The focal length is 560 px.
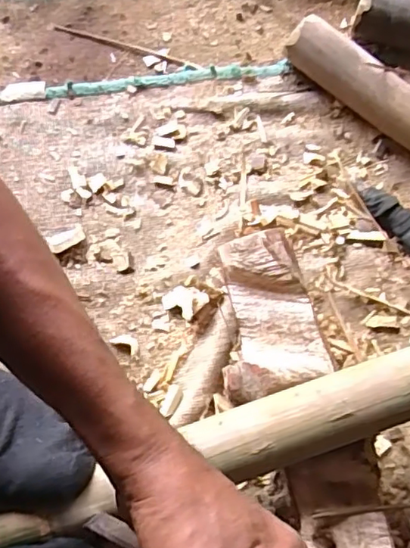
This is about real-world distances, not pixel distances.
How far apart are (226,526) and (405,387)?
21.4 centimetres

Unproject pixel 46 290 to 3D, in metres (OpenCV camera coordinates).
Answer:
(-0.086, 0.008, 0.299)

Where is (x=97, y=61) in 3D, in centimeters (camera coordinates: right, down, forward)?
(-12.2, -23.9, 60.9)

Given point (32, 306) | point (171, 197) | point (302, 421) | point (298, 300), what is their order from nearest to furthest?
point (32, 306)
point (302, 421)
point (298, 300)
point (171, 197)

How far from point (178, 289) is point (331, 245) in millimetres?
161

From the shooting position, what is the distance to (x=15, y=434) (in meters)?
0.459

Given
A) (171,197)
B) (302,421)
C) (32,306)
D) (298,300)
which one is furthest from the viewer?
(171,197)

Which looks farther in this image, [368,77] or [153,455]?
[368,77]

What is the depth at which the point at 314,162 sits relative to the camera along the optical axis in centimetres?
59.7

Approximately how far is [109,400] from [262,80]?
43.7 centimetres

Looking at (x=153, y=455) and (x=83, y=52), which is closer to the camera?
(x=153, y=455)

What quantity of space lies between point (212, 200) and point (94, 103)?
16.9cm

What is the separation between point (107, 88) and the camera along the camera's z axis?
1.964 ft

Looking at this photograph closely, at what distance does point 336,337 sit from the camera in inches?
21.90

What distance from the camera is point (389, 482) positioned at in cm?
53.2

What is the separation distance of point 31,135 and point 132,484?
40.9 cm

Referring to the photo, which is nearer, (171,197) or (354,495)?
(354,495)

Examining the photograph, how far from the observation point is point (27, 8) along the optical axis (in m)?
0.614

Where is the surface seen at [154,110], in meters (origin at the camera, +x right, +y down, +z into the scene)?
(-0.055, -0.179, 0.597)

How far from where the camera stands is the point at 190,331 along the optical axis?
54.8 cm

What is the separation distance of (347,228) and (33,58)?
38.9 cm

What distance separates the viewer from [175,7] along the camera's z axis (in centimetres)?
63.0

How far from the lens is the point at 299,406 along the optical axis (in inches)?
17.79
